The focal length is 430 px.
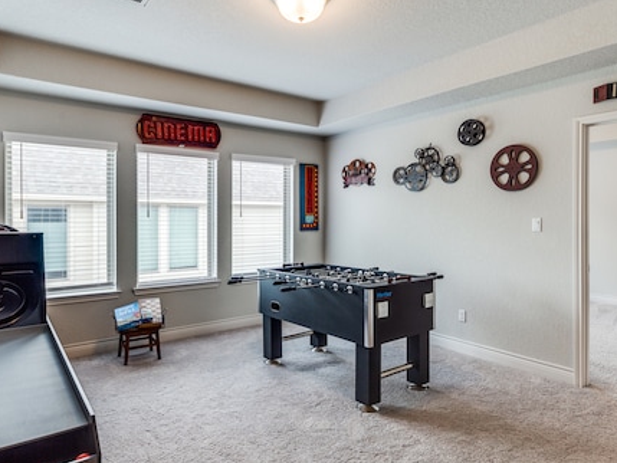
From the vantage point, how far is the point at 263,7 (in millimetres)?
2812

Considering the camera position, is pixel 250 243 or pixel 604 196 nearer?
pixel 250 243

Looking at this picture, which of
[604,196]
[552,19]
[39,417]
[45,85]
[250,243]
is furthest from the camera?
[604,196]

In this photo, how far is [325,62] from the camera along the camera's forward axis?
12.6 ft

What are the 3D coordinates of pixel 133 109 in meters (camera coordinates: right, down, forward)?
(-1.76, -1.22, 4.34)

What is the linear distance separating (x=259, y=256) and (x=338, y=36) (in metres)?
2.87

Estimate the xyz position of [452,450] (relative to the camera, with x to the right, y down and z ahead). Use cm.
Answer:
(81, 123, 245)

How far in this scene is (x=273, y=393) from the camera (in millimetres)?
3249

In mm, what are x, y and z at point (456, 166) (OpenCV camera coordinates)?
(1459, -646, 4233)

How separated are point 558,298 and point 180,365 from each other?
127 inches

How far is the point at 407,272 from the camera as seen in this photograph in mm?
4754

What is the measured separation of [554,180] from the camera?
3.51 m

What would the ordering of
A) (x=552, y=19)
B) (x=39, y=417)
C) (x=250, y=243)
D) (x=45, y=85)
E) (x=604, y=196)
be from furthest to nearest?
(x=604, y=196) > (x=250, y=243) > (x=45, y=85) > (x=552, y=19) > (x=39, y=417)

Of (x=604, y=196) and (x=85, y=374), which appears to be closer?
(x=85, y=374)

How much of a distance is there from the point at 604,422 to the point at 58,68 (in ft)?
15.5

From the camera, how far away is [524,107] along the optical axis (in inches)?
145

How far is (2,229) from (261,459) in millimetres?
2481

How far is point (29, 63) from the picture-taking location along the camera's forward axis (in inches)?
132

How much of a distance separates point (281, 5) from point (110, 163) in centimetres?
257

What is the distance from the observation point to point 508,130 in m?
3.81

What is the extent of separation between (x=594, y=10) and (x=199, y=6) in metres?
2.57

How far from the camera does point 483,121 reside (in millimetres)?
3986

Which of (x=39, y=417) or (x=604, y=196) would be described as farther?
(x=604, y=196)
